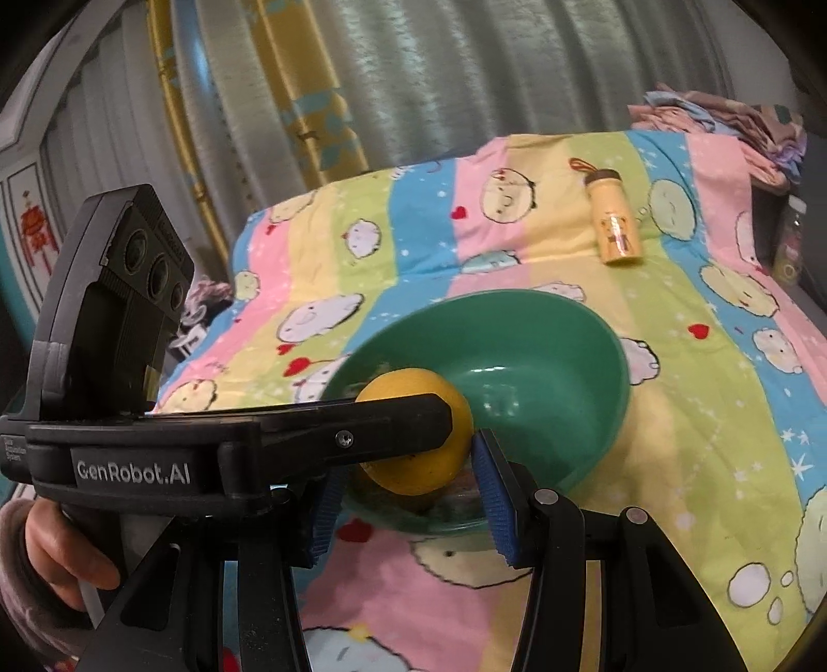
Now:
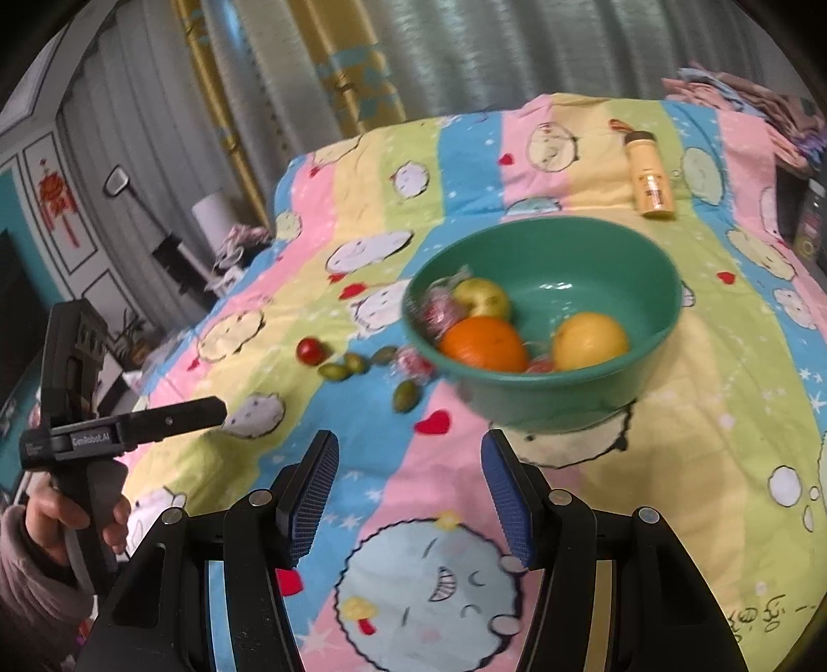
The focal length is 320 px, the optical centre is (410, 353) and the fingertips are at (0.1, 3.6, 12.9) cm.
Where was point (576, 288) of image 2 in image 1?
[523, 371]
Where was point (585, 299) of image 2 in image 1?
[532, 383]
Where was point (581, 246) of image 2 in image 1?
[527, 323]
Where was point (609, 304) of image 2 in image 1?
[559, 389]
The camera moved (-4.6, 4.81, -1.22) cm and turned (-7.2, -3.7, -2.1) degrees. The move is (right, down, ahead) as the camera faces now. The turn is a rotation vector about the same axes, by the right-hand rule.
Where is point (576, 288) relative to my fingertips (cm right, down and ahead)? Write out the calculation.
In image 1: (523, 371)
Lens distortion: too large to triangulate
Depth ~ 27.4 cm
Right of the camera ~ 16.0 cm
Down from the camera ~ -6.3 cm
From the fingertips = (right, down, depth) - fingertips = (16.0, -6.3, 27.4) - (0.1, 3.6, 12.9) = (15.9, -9.9, 14.5) cm
Between the fingers? no
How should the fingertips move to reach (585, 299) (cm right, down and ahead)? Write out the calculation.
In image 1: (532, 383)
Lens distortion: too large to triangulate
Depth ~ 26.5 cm
Right of the camera ~ 16.4 cm
Down from the camera ~ -5.1 cm
From the fingertips = (right, down, depth) - fingertips = (16.4, -5.1, 26.5) - (0.1, 3.6, 12.9) = (16.3, -8.7, 13.6) cm
Between the fingers? no
